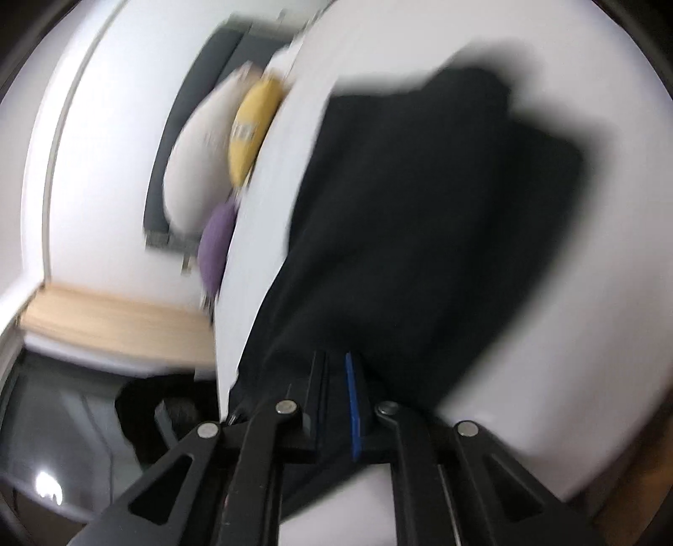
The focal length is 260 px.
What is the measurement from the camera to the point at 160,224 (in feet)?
6.54

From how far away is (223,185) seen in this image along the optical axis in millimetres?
1307

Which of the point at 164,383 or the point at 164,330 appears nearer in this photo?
the point at 164,383

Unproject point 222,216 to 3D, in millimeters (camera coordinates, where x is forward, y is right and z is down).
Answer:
(1098, -542, -344)

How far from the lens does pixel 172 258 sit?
88.35 inches

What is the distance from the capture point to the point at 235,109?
3.293 ft

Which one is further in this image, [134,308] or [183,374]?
[134,308]

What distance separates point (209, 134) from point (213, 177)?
0.26 m

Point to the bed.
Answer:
(589, 336)

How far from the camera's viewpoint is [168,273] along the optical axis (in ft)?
7.58

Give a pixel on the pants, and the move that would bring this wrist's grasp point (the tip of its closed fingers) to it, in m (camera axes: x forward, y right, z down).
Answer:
(421, 210), offset (-0.011, 0.038, -0.075)

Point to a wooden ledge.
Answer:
(105, 324)

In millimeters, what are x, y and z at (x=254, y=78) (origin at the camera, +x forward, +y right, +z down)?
(920, -417, -1043)

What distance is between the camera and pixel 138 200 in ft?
5.93

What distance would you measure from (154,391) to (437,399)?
1.65m

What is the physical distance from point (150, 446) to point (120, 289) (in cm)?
192.7

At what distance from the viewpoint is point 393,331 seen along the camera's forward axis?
0.12 m

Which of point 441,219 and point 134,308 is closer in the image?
point 441,219

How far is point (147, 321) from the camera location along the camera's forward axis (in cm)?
208.1

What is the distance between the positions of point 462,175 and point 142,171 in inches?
103.85
